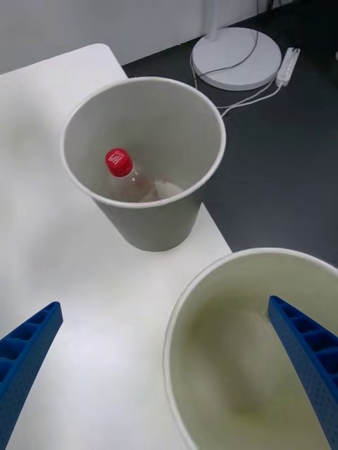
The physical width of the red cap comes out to 3.0 centimetres.
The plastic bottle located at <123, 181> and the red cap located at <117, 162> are 3.0 centimetres apart.
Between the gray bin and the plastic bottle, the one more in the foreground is the plastic bottle.
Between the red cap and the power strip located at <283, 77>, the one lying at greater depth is the power strip.
